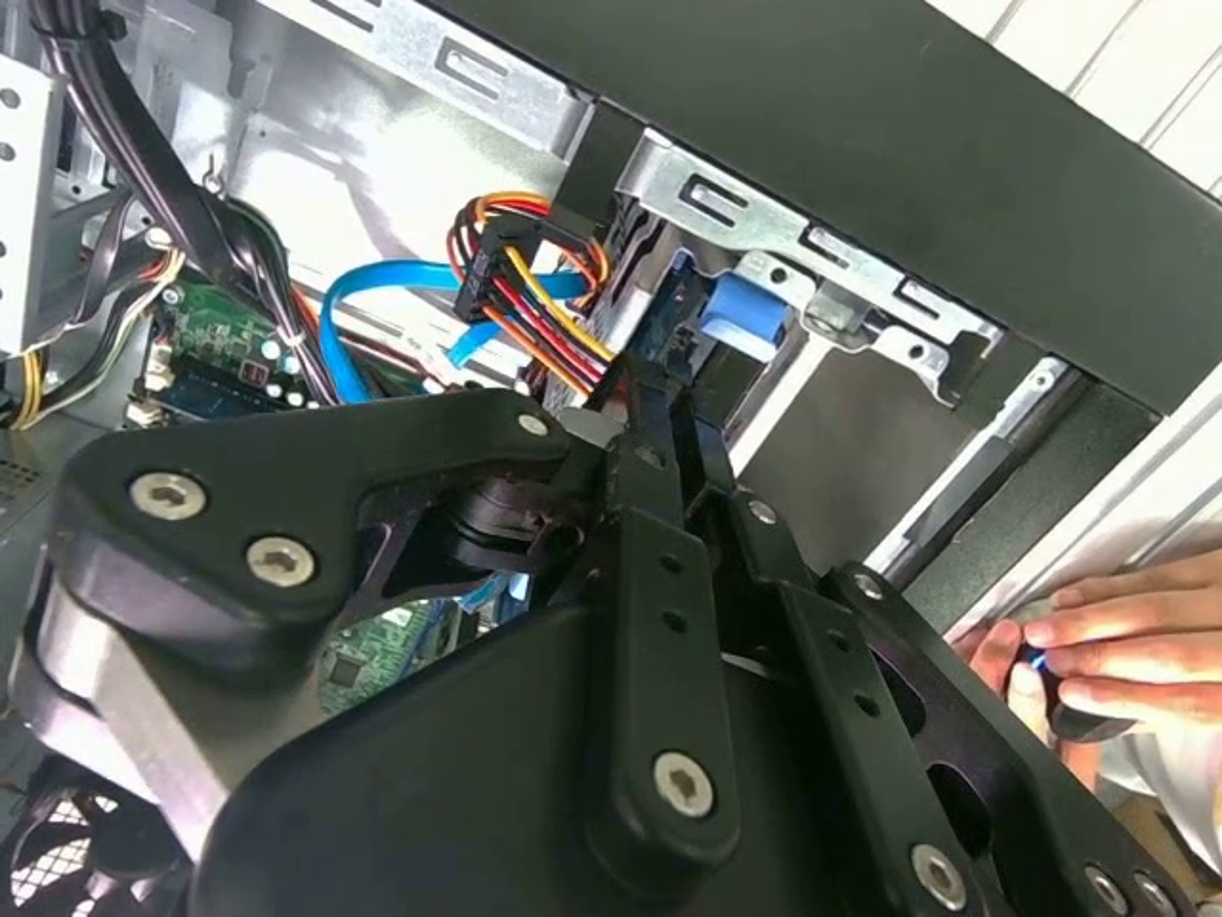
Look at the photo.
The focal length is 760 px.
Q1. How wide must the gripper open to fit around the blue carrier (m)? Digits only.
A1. 0.016

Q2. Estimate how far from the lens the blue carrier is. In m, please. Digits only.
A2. 0.159

